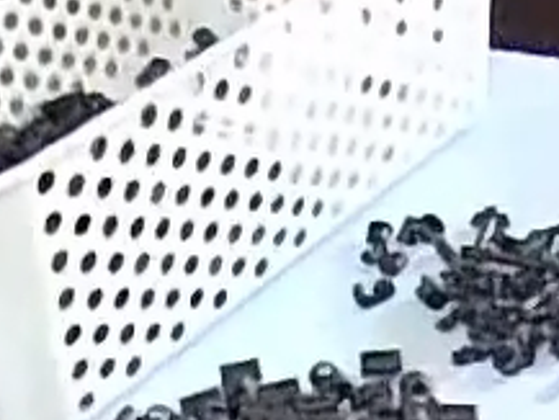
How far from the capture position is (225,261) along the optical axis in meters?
0.547

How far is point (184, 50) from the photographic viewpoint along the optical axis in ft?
2.414

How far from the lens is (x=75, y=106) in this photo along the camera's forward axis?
70.0 centimetres

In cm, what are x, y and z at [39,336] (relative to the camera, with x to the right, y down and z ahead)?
(-7.7, 4.0, 49.2)

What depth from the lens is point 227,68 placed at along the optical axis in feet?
1.655

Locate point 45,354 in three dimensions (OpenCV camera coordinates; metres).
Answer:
(-0.076, 0.047, 0.497)

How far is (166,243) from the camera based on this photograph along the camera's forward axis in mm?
520

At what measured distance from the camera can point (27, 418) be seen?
0.512 metres

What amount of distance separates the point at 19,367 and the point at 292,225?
12.4 cm

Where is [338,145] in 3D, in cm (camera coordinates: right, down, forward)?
(2.2, -2.4, 57.5)

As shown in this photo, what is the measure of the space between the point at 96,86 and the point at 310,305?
0.649ft

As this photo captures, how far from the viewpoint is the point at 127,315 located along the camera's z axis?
51.7cm

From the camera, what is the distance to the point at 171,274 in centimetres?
52.8

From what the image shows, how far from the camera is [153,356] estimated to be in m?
0.536
